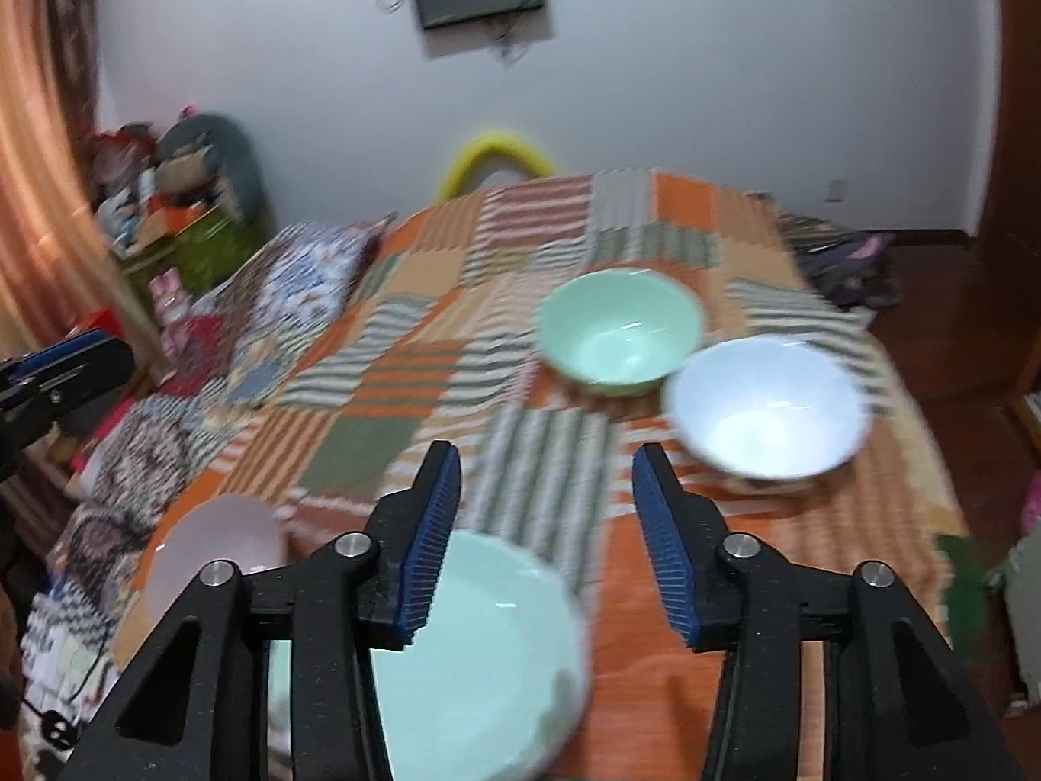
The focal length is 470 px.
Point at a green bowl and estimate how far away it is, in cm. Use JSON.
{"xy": [621, 332], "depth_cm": 44.6}
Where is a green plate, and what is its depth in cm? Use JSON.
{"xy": [480, 660], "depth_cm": 22.2}
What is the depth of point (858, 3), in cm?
102.6
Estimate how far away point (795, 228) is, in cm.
136.0
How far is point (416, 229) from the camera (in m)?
0.85
